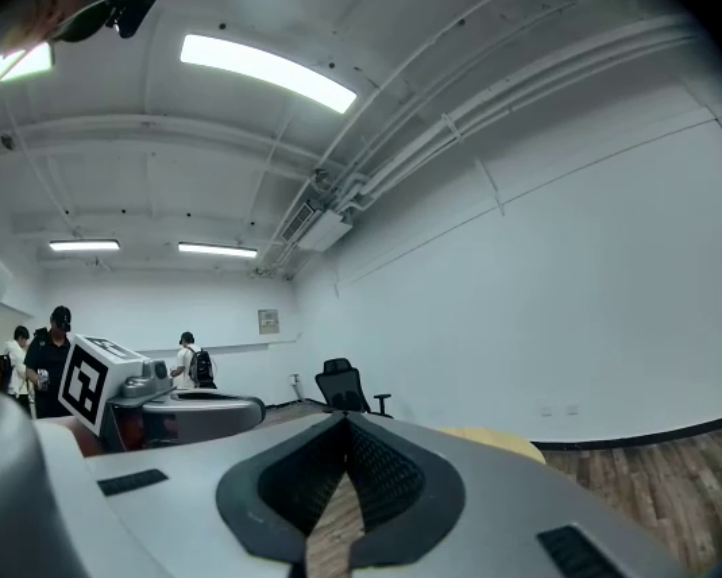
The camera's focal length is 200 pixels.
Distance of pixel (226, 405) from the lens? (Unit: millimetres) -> I'd say 141mm.
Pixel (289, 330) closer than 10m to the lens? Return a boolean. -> true
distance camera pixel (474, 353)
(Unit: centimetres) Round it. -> Somewhere near 174cm.
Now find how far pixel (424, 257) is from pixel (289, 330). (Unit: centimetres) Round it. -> About 355cm, straight-line.
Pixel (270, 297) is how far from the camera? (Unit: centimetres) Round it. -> 449cm from the camera.
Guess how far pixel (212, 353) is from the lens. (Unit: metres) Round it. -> Its depth is about 3.37m.
